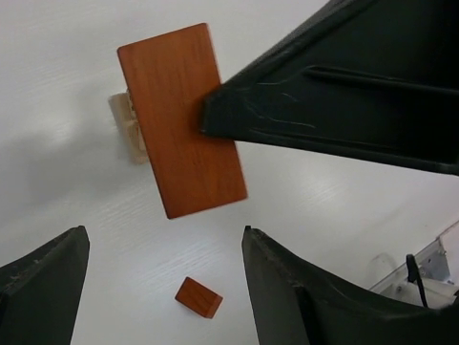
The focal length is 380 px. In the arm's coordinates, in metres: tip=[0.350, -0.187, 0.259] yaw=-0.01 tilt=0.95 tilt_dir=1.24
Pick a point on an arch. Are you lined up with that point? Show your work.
Arch: pixel (180, 118)
Spot straight below the gripper: (74, 210)
Error right in the picture ≈ -0.004 m
Error up in the picture ≈ 0.041 m
Picture right, in the arm's axes = (cos(yaw), sin(yaw)) = (cos(-0.01), sin(-0.01)) = (1.000, -0.010)
Picture up, in the arm's axes = (-sin(yaw), cos(yaw)) = (0.010, 1.000)
Move = error right × picture right + error up × picture up = -0.004 × (1.000, -0.010) + 0.041 × (0.010, 1.000) = (-0.004, 0.041) m
Goal = tip + move = (0.350, -0.187) + (-0.004, 0.041) = (0.346, -0.146) m
Distance to move = √((-0.004)² + 0.041²) = 0.041 m
Lined up (within 0.02 m)? 0.041 ≥ 0.02, so no
